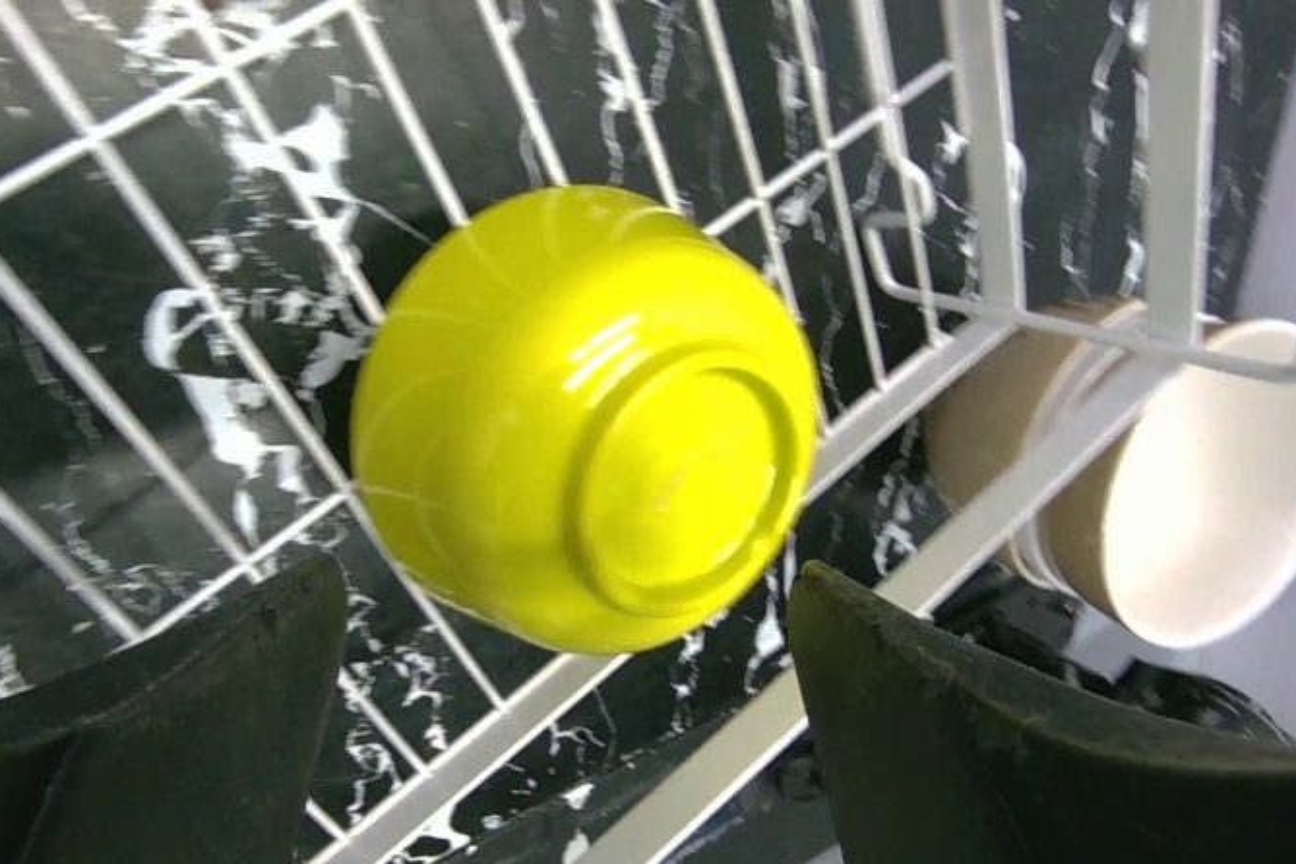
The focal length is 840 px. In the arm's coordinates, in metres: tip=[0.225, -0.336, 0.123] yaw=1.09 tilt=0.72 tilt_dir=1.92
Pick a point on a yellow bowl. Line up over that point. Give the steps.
Yellow bowl: at (584, 401)
Spot straight below the gripper: (522, 538)
Offset right in the picture ≈ 0.013 m
Offset up in the picture ≈ 0.026 m
Picture right, in the arm's axes = (cos(yaw), sin(yaw)) = (cos(1.09), sin(1.09)) = (0.462, 0.887)
Picture up, in the arm's axes = (-sin(yaw), cos(yaw)) = (-0.887, 0.462)
Move = offset right × picture right + offset up × picture up = 0.013 × (0.462, 0.887) + 0.026 × (-0.887, 0.462) = (-0.017, 0.024) m
New position = tip + move = (0.225, -0.336) + (-0.017, 0.024) = (0.208, -0.312) m
Length of the move = √((-0.017)² + 0.024²) = 0.029 m
Lined up already (within 0.02 m)? 0.029 ≥ 0.02, so no
